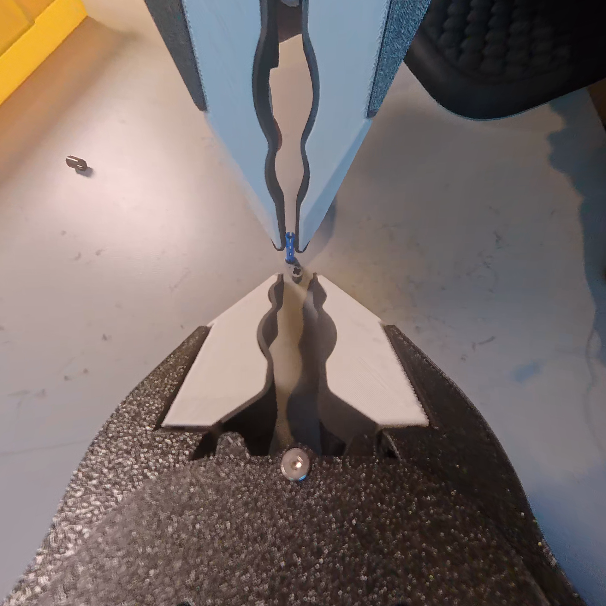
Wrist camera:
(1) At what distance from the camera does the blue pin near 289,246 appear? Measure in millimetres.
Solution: 137 millimetres
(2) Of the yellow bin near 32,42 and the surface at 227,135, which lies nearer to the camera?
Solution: The surface at 227,135
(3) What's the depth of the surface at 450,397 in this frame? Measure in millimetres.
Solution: 70 millimetres
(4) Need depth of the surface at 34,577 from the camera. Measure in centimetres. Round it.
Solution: 4 centimetres
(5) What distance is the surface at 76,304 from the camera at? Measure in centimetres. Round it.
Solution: 15 centimetres
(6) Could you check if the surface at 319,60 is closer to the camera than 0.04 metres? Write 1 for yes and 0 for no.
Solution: 0
